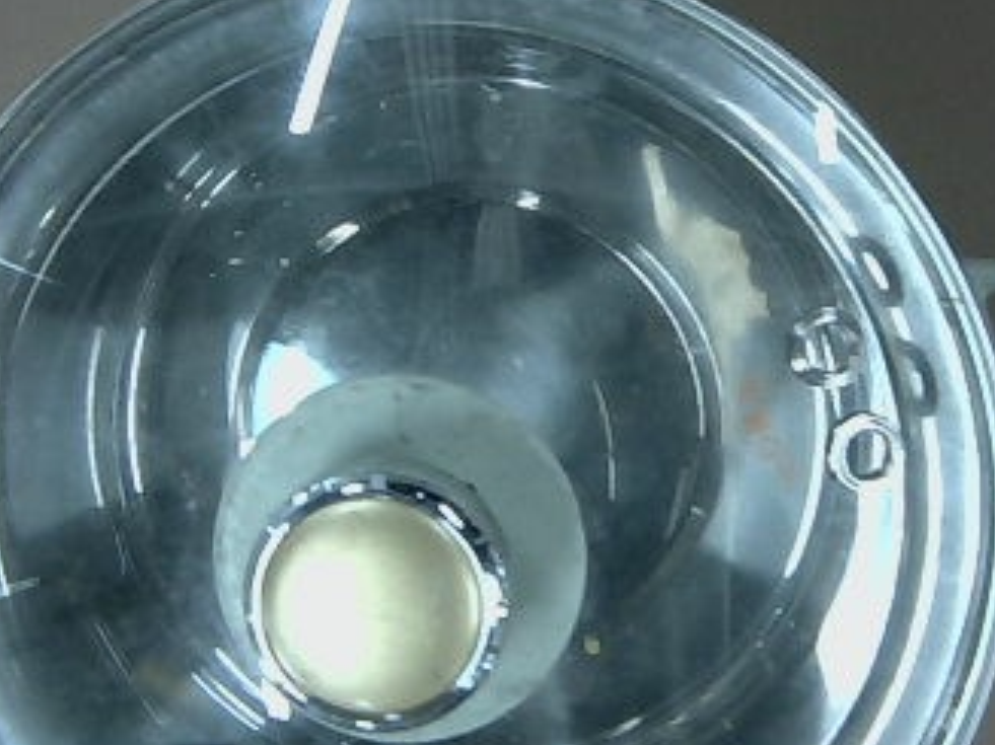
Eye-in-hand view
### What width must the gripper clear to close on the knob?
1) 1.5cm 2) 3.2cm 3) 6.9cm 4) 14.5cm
3) 6.9cm

